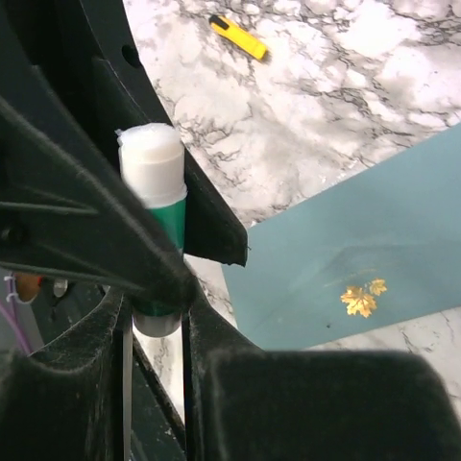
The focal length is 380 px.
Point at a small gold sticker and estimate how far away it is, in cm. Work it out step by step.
Location: (360, 300)
Endpoints: (362, 287), (369, 315)
Apparent size = √((369 - 362)² + (315 - 287)²) = 29 px
True size ≈ 2.0 cm
Distance from the camera = focal length × true size / apparent size = 380 × 2.0 / 29 = 26.2 cm
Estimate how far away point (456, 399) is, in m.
0.23
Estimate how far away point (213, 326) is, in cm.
9.1
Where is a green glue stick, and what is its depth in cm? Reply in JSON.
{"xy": [151, 151], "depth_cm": 10.0}
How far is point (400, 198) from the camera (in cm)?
26.6
